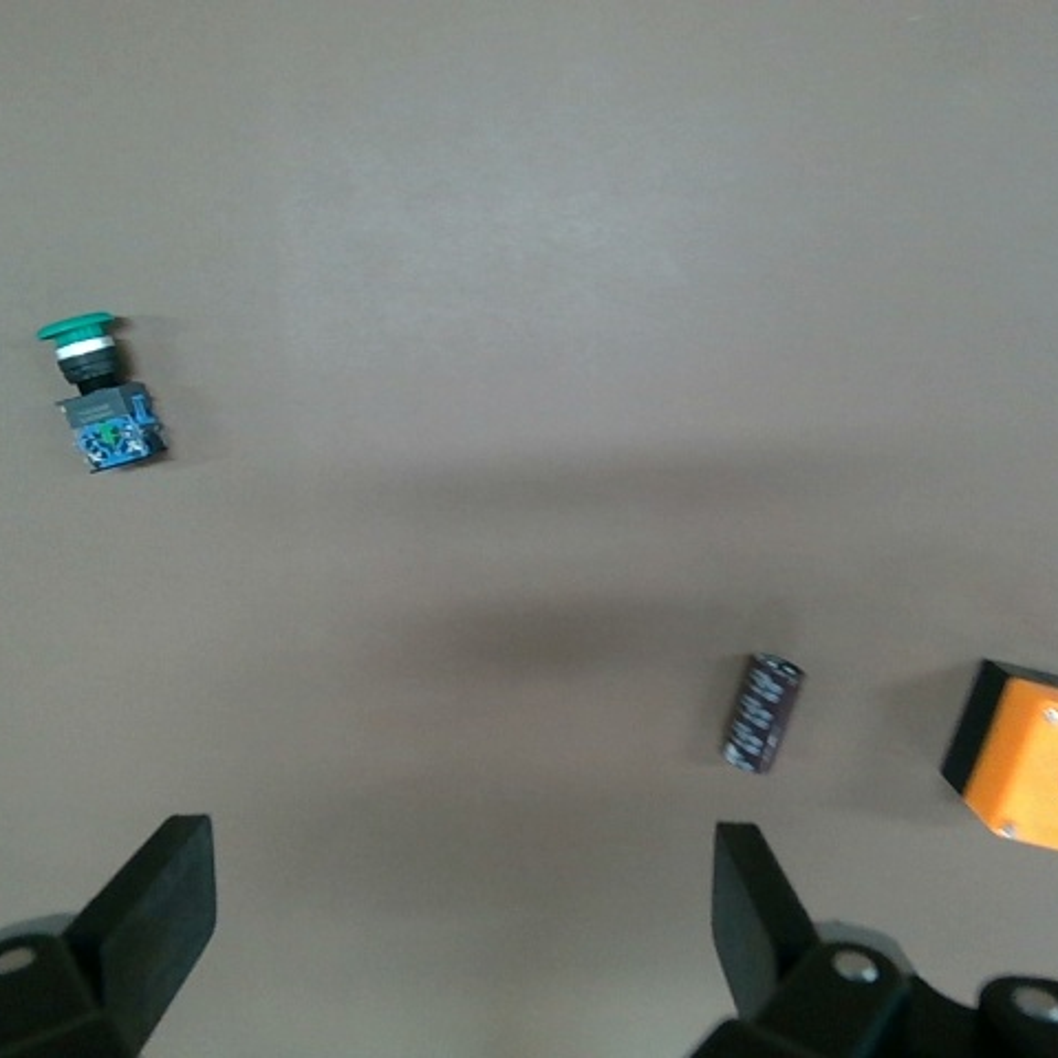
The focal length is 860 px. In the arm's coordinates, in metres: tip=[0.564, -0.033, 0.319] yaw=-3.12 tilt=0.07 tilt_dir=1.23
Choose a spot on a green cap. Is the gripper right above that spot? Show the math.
Green cap: at (78, 329)
Where the gripper would land: (517, 534)
Error right in the picture ≈ -0.223 m
Error up in the picture ≈ 0.113 m
Picture right, in the arm's axes = (cos(yaw), sin(yaw)) = (cos(-3.12), sin(-3.12)) = (-1.000, -0.022)
Picture up, in the arm's axes = (-sin(yaw), cos(yaw)) = (0.022, -1.000)
Move = error right · picture right + error up · picture up = -0.223 · (-1.000, -0.022) + 0.113 · (0.022, -1.000) = (0.225, -0.108) m
New position = tip + move = (0.564, -0.033) + (0.225, -0.108) = (0.789, -0.141) m
Distance to move = √(0.225² + (-0.108)²) = 0.250 m
Lined up (within 0.02 m)? 0.250 ≥ 0.02, so no
